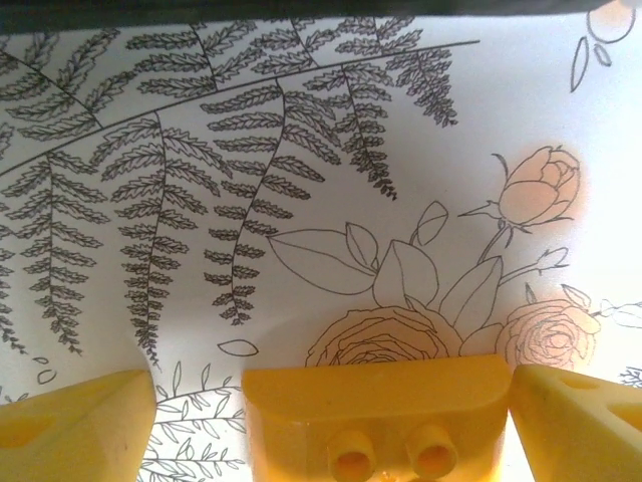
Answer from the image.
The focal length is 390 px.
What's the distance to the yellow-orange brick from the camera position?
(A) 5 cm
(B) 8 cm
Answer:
B
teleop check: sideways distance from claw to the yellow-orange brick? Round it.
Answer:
right by 1 cm
